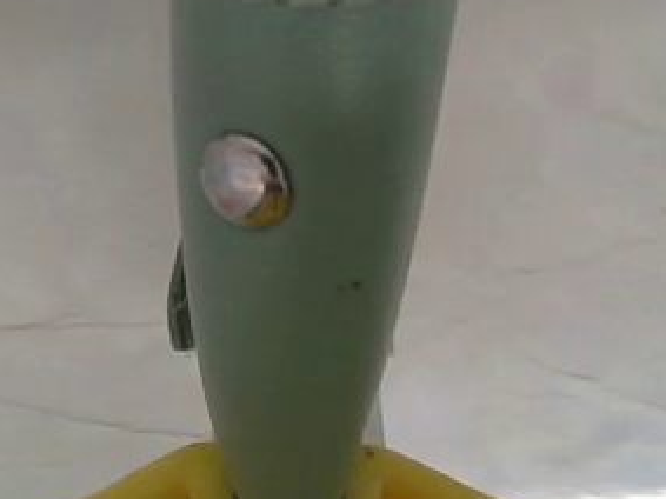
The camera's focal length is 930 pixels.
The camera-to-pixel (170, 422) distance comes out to 209 millimeters.
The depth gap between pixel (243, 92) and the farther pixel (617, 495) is 150 millimeters.
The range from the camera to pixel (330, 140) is 58 millimeters.
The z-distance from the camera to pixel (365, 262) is 63 millimeters.
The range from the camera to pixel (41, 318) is 205 millimeters.
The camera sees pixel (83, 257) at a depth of 202 millimeters.
